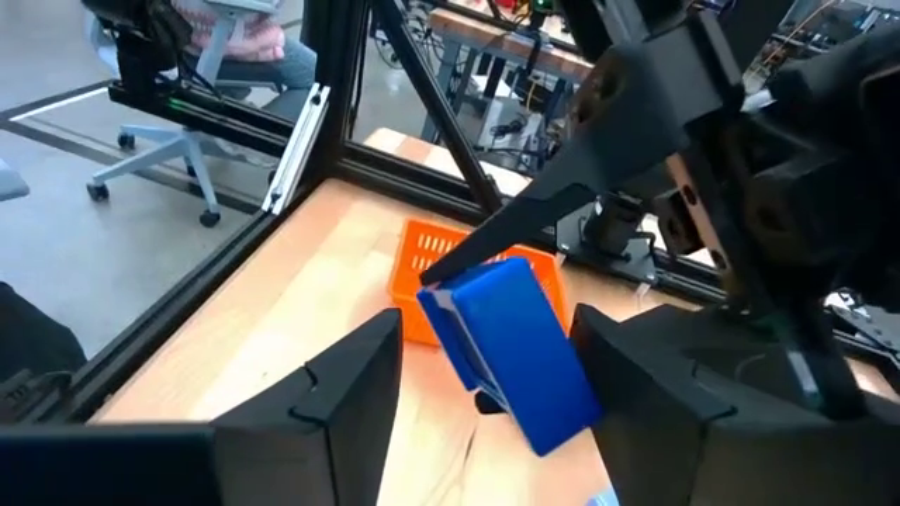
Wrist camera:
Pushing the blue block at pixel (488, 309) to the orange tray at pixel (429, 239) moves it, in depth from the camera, farther
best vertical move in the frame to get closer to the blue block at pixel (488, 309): up
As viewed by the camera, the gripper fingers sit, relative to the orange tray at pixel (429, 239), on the right.
